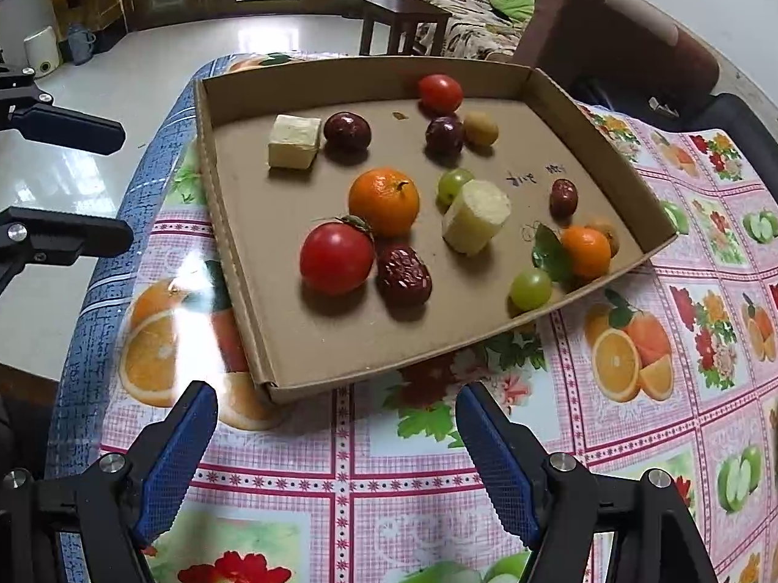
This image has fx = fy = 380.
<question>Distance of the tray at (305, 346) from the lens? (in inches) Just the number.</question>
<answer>6.6</answer>
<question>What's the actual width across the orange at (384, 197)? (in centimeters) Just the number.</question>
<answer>3.5</answer>
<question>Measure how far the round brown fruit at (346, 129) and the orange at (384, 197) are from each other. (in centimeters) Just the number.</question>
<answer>6.4</answer>
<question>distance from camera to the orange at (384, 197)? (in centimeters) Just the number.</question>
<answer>17.5</answer>
